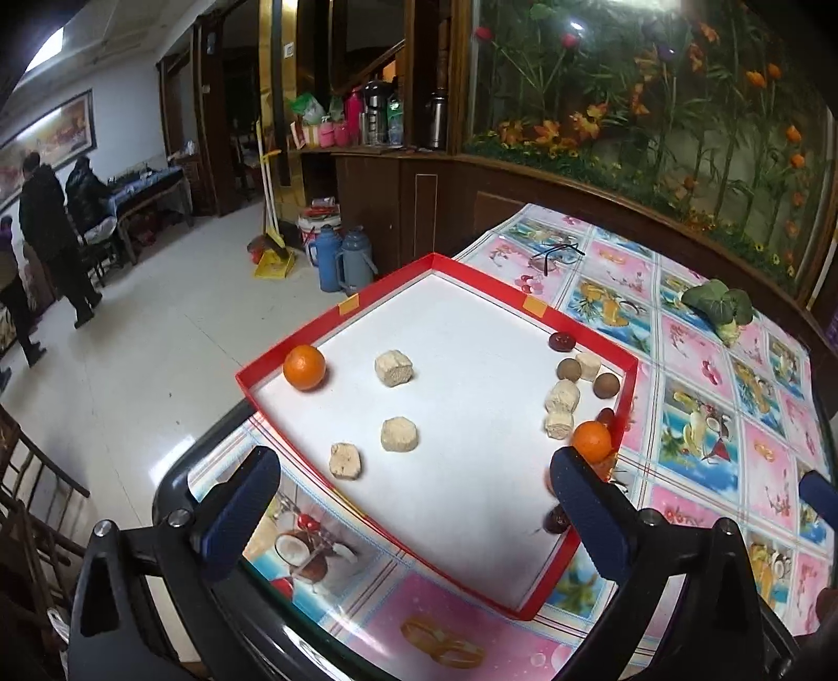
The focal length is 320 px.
If you average the pixel positions of the brown round fruit at (x=606, y=386) and the orange at (x=304, y=367), is the result to the left or right of the brown round fruit at (x=606, y=386)?
left
Suppose the orange at (x=304, y=367) gets towed away from the brown round fruit at (x=606, y=386). Which side of the orange at (x=304, y=367) is at the back, left or right?
right
